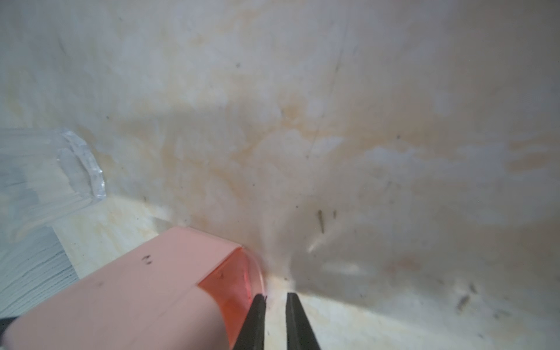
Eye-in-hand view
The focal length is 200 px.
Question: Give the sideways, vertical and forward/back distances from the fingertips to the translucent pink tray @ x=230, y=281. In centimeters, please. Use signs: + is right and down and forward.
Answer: -2.4, -0.1, +0.5

